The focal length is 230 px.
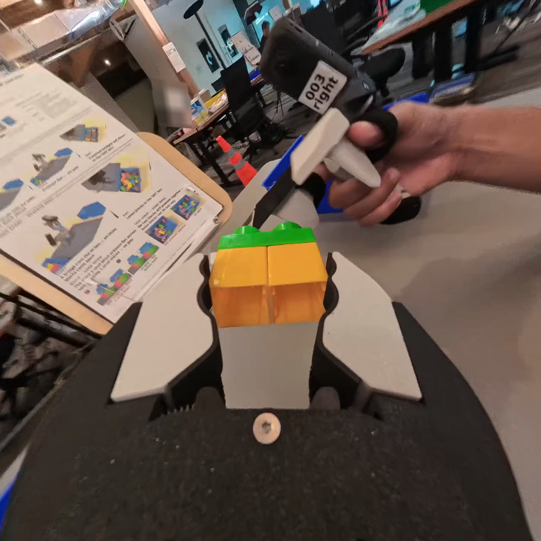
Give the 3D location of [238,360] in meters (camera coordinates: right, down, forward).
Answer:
(-0.053, 0.148, 0.372)

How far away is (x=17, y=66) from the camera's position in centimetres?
351.3

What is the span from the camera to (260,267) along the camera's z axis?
0.119 metres

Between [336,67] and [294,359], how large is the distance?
0.332m

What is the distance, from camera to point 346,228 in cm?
44.2

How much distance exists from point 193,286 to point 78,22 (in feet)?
21.439

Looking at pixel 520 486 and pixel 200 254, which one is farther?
pixel 520 486

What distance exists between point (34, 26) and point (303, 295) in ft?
20.666

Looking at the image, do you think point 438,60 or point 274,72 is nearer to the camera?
point 274,72

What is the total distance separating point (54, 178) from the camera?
368 millimetres

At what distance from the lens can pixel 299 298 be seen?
118 mm

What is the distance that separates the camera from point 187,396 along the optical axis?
67 millimetres

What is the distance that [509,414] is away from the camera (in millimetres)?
196

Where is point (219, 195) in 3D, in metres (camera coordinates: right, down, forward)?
(-0.105, -0.155, 0.469)

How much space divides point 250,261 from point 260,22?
22.065ft

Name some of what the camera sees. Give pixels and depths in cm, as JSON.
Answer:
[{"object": "green two-stud block", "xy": [265, 240], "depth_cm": 13.4}, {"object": "stand", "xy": [88, 190], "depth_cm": 38.1}, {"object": "grey table", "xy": [439, 292], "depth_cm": 28.5}]

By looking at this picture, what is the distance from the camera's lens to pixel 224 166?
398.0 cm

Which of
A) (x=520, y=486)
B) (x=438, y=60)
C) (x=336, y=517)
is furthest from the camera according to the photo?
(x=438, y=60)
